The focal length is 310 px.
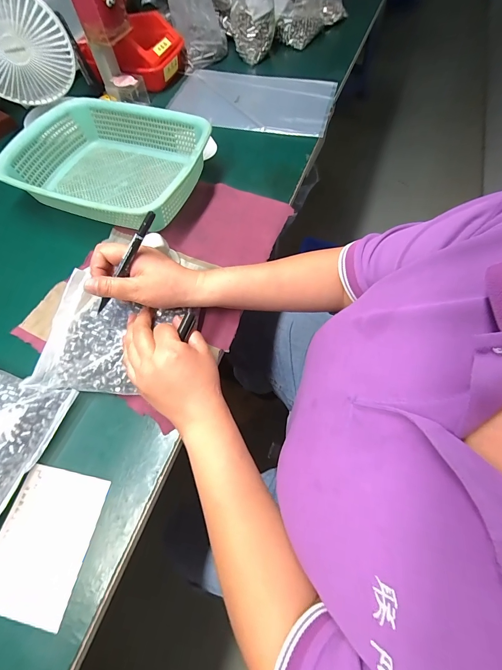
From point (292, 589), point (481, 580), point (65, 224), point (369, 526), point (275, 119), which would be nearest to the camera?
point (481, 580)

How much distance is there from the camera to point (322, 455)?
10.32 inches

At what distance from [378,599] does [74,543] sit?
10.56 inches

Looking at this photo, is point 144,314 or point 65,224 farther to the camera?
point 65,224

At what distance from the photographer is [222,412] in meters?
0.317

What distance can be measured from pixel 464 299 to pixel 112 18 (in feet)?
2.308

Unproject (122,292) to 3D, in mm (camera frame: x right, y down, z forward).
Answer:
(-133, -49, 315)

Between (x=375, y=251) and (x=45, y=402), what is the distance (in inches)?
15.25

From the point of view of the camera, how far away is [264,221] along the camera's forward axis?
461 mm

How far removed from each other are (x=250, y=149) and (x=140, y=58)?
295 mm

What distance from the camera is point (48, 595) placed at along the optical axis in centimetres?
30.6

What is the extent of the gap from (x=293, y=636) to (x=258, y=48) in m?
0.943

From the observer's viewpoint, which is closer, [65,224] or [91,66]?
[65,224]

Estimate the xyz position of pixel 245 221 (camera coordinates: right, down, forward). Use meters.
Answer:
(-0.008, -0.184, 0.461)

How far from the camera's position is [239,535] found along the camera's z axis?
285 millimetres

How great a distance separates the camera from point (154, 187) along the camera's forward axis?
0.496m

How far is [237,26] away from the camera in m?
0.590

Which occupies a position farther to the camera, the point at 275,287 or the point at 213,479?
the point at 275,287

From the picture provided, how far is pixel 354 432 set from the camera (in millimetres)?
244

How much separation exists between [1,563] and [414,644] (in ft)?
1.122

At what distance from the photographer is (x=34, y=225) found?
475mm

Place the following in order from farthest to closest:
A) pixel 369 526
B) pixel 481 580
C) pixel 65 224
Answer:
pixel 65 224 > pixel 369 526 > pixel 481 580

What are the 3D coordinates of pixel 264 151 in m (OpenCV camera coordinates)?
(0.027, -0.356, 0.540)
